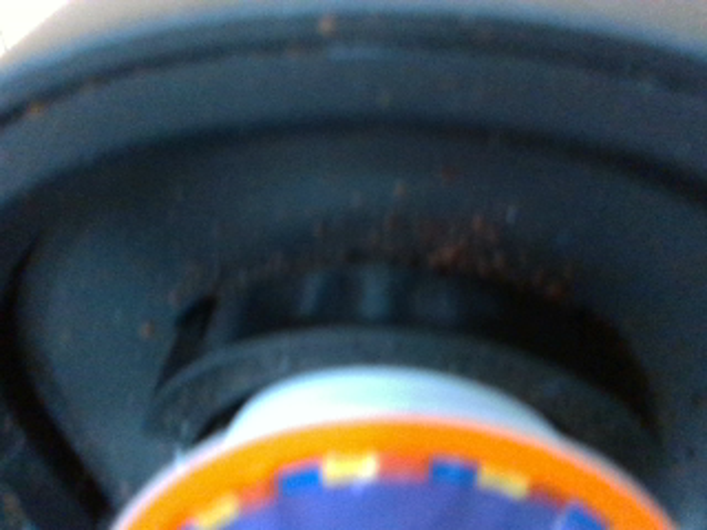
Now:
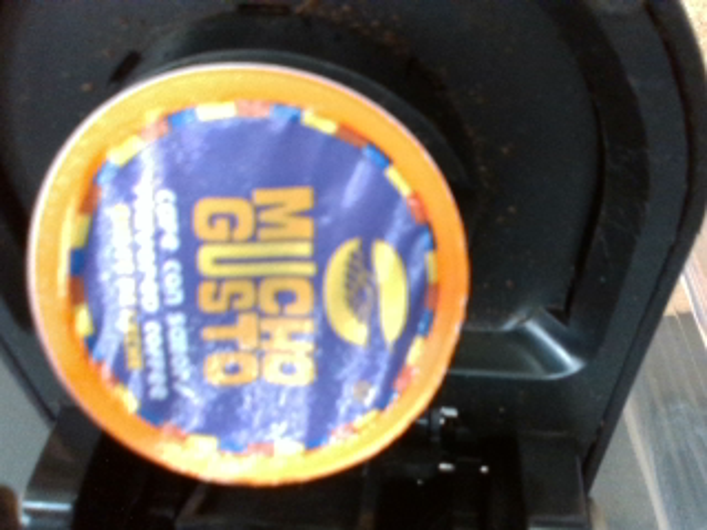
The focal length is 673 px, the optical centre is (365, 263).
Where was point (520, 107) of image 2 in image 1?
out of view
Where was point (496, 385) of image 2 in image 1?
out of view
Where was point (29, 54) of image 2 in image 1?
[74, 295]
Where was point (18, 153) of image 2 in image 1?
[59, 389]
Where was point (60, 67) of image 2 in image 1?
[113, 309]
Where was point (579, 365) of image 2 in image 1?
out of view
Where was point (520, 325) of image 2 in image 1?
out of view
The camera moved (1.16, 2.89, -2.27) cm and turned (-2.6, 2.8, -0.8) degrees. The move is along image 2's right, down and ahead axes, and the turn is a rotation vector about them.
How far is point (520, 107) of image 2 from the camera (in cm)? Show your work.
In image 1: out of view, so can't triangulate
Depth by eye ≈ 9.2 cm
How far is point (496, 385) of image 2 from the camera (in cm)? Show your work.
In image 1: out of view, so can't triangulate
Depth by eye ≈ 12.5 cm
